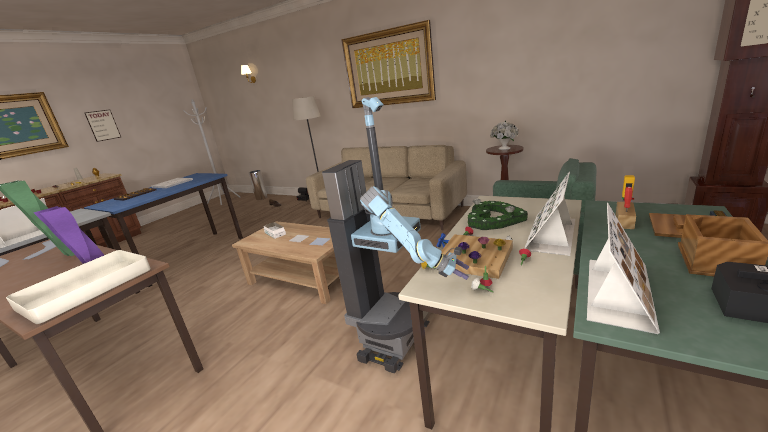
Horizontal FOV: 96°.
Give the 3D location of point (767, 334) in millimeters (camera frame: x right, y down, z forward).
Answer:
(1112, 344, 1010)

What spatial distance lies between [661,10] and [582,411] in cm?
338.2

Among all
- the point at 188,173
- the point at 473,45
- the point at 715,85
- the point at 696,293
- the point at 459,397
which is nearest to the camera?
the point at 696,293

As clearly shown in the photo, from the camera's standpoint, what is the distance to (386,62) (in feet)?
14.04

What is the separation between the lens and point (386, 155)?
448.0 cm

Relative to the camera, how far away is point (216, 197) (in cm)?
653.8

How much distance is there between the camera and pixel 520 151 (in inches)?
140.23

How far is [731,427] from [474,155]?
10.378 ft

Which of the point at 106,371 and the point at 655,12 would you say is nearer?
the point at 106,371

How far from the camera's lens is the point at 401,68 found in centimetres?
421.6

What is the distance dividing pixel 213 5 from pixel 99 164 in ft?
9.18

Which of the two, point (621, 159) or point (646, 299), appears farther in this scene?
point (621, 159)

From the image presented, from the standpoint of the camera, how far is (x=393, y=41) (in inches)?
162.97

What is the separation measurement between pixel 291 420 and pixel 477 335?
4.020 feet

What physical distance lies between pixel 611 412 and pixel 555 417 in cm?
26.6

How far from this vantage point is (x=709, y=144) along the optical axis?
2.99m

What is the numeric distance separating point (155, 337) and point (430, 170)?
3.16 m

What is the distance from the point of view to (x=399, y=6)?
396.8cm

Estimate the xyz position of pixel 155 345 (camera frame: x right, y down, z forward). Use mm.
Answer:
(-1727, 979, 2631)

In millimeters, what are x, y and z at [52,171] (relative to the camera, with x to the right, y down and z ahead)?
(-4340, -583, 4559)

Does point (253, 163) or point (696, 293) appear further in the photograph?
point (253, 163)

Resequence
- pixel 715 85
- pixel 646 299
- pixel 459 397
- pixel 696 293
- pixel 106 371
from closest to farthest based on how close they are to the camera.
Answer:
1. pixel 646 299
2. pixel 696 293
3. pixel 459 397
4. pixel 106 371
5. pixel 715 85

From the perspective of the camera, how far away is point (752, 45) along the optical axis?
2561mm
